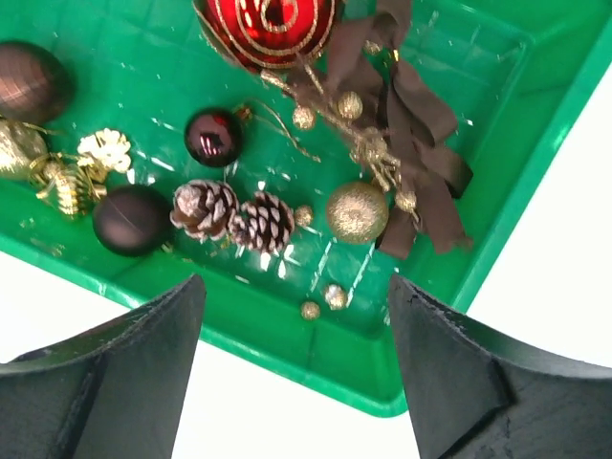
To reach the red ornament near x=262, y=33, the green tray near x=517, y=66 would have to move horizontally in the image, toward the left.
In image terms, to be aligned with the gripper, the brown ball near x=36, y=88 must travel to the right.
